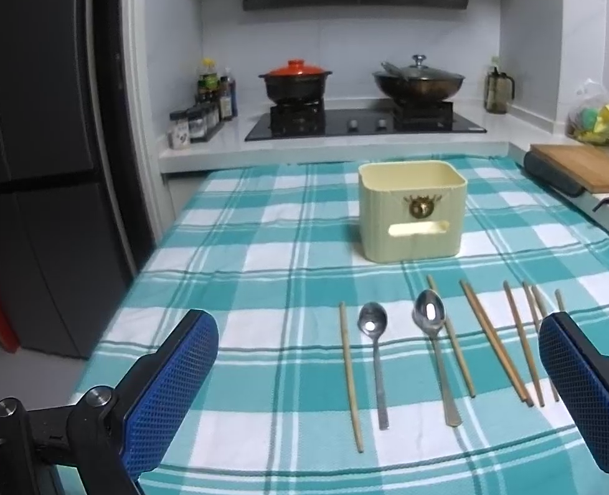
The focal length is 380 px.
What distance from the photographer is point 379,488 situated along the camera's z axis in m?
0.281

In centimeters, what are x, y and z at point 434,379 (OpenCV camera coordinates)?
(13.5, 14.7, 38.4)

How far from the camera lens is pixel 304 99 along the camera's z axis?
1.204m

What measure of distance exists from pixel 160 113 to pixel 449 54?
1151 millimetres

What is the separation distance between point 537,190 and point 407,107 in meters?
0.568

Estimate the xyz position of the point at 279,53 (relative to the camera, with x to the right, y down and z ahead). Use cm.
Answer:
(-12.3, -76.7, 140.9)

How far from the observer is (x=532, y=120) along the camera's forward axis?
1157 millimetres

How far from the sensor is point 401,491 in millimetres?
274

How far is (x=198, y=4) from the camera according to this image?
1267 millimetres

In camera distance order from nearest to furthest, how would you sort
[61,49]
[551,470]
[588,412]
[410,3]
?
1. [588,412]
2. [551,470]
3. [61,49]
4. [410,3]

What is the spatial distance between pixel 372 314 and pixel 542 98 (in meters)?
1.113

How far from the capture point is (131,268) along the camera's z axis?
1.154 m

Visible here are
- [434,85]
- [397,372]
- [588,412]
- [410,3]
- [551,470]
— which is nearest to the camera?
[588,412]

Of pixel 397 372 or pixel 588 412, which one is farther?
pixel 397 372

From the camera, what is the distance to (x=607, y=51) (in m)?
0.849

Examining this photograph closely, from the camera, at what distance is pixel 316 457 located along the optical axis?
12.53 inches

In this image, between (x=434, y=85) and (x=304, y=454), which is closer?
(x=304, y=454)

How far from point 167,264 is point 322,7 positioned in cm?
121.0

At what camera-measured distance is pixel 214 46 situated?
54.85 inches

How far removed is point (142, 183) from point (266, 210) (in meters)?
0.443

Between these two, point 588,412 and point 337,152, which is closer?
point 588,412

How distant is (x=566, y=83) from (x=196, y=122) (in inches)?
47.18

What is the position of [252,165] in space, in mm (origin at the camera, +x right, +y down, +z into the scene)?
(-147, -222, 1037)
